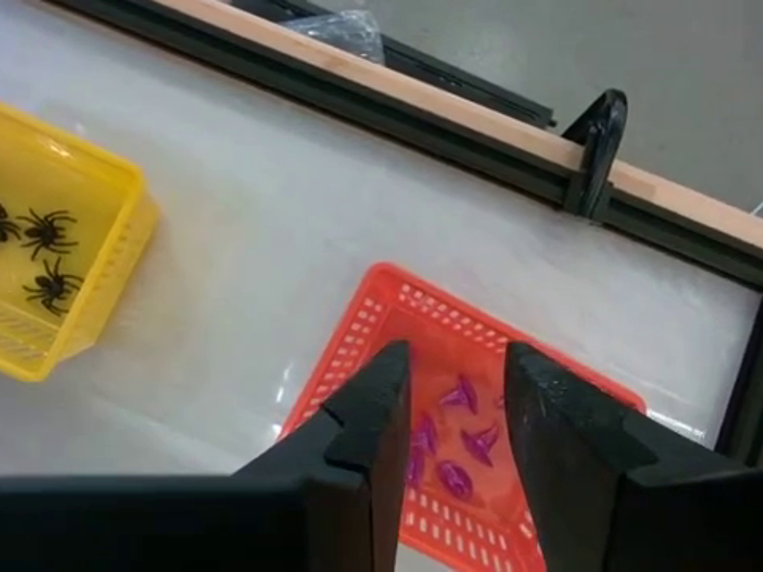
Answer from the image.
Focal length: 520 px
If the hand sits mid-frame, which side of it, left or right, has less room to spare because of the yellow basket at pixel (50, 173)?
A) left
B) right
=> A
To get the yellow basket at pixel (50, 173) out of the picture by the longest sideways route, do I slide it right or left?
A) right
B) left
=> A
